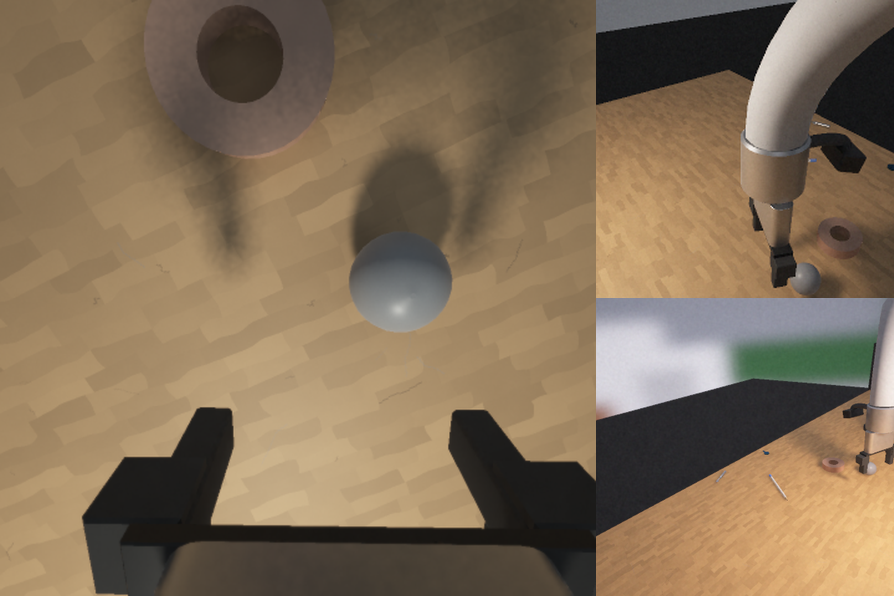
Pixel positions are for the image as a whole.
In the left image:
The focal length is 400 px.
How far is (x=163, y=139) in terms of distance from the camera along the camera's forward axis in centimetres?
17.3

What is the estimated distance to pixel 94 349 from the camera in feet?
0.659

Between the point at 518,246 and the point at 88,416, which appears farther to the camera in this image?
the point at 88,416

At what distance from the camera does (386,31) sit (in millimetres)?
161

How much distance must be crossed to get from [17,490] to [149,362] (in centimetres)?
11.2

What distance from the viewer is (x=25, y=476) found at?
8.74 inches

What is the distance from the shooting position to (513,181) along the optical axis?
177mm

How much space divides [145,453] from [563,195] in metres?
0.246

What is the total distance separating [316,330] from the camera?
19.8 cm

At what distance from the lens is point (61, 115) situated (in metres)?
0.171

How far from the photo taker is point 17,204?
7.13 inches

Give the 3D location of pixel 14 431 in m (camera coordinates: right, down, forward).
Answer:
(-0.150, 0.071, 0.214)

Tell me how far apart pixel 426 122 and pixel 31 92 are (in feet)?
0.548

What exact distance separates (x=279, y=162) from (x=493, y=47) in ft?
0.329

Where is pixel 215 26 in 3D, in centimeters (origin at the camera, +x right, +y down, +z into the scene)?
(-3.2, -10.4, 15.3)
